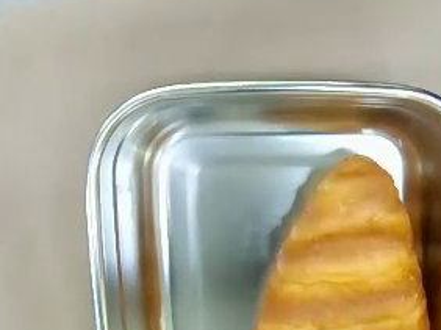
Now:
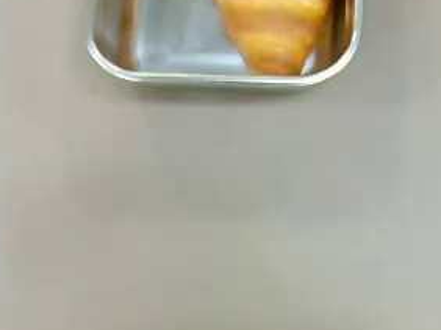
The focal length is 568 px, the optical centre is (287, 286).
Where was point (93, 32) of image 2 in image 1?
out of view
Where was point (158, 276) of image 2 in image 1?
out of view
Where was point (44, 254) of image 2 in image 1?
out of view
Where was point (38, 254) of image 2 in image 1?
out of view
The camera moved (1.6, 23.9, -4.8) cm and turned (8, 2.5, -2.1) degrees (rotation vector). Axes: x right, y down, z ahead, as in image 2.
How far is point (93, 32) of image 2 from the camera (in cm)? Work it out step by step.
Same point in image 1: out of view, so can't triangulate
Depth ≈ 24.3 cm
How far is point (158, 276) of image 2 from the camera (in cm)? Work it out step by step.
Same point in image 1: out of view, so can't triangulate
Depth ≈ 30.6 cm
